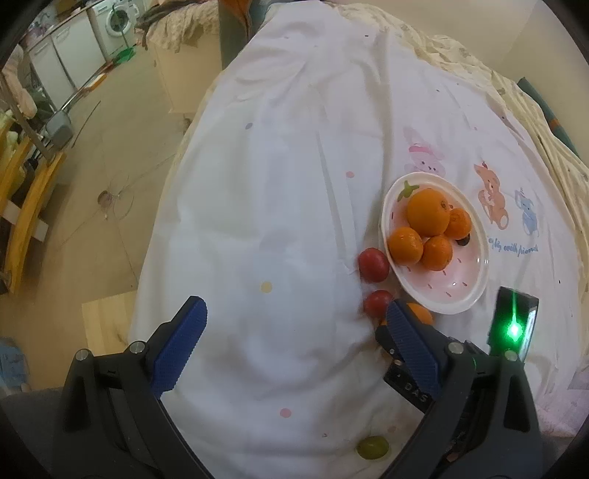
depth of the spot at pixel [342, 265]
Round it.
23 cm
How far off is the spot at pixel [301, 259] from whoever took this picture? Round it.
22 cm
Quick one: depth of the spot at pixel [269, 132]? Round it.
25 cm
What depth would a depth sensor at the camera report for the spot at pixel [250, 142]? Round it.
24 cm
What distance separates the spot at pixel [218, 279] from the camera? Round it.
19 cm
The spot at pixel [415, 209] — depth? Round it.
25 cm
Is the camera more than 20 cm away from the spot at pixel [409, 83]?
yes
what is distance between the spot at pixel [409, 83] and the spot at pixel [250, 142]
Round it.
42 cm
